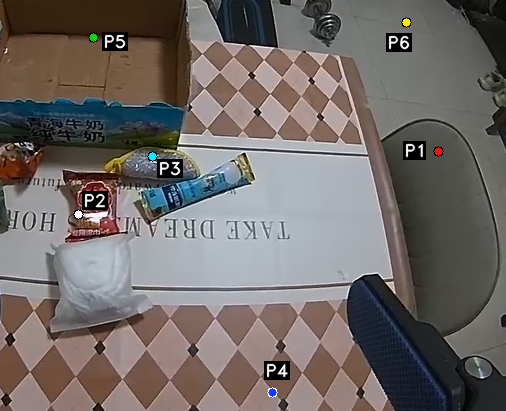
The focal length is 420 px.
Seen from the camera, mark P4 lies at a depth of 516 mm.
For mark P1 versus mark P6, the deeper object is mark P6.
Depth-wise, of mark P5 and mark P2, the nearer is mark P2.
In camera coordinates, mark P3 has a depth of 568 mm.
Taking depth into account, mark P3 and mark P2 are 132 mm apart.
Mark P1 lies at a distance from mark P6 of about 1917 mm.
